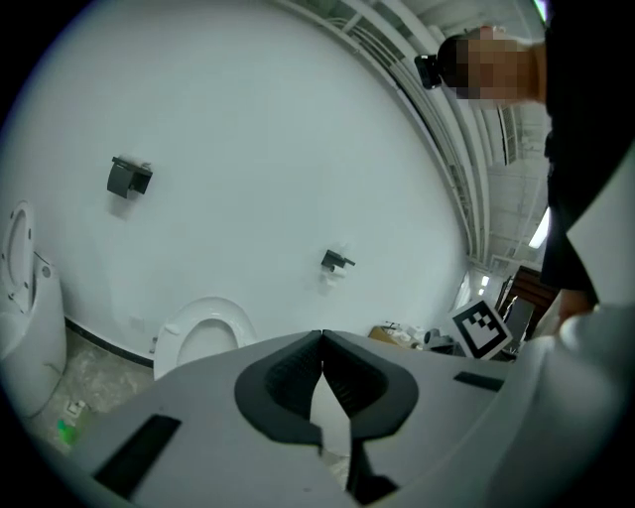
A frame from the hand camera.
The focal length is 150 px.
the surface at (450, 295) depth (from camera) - 265.0 cm
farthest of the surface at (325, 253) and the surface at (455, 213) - The surface at (455, 213)
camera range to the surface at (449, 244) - 188.9 cm
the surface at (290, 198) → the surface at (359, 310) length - 98.0 cm
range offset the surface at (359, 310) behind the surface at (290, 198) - 45.3 cm
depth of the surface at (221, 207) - 57.7 cm
